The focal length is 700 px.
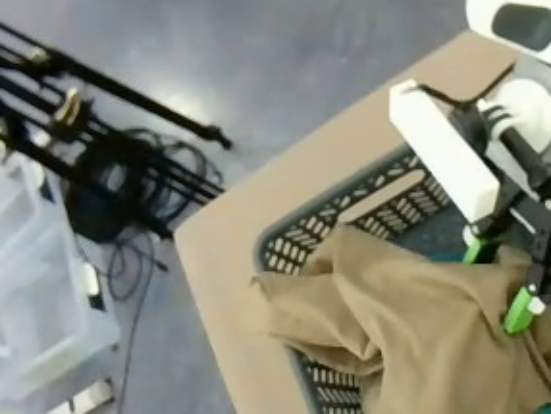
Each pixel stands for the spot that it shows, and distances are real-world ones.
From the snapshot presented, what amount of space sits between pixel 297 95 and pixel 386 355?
4.795 ft

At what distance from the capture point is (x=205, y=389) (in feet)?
5.582

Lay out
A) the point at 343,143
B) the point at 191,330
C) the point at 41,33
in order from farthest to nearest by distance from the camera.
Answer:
the point at 41,33 > the point at 191,330 > the point at 343,143

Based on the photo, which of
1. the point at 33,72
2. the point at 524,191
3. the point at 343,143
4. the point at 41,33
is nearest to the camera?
the point at 524,191

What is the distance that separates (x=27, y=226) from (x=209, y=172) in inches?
24.65

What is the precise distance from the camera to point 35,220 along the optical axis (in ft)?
6.808

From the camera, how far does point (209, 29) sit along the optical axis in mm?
2101

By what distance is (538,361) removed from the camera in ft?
1.480

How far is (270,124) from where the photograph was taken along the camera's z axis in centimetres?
186.3

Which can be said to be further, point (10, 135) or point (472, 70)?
point (10, 135)

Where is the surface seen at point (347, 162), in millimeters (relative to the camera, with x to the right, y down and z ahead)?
(73, -45, 710)

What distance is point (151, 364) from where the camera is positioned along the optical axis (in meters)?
1.808

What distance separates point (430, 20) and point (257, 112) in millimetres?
524

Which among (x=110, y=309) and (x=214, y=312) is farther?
(x=110, y=309)

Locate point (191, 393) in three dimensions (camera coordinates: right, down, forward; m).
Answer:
(-0.216, 0.465, 1.717)

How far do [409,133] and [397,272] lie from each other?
146mm

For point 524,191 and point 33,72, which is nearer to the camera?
point 524,191

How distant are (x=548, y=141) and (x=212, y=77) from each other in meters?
1.757

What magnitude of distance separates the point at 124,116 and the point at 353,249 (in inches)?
70.78

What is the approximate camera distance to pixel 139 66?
7.262 feet

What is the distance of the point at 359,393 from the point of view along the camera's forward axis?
1.876 ft

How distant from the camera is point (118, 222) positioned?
1.983 m

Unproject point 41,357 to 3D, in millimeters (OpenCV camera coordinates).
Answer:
(-663, 410, 1873)
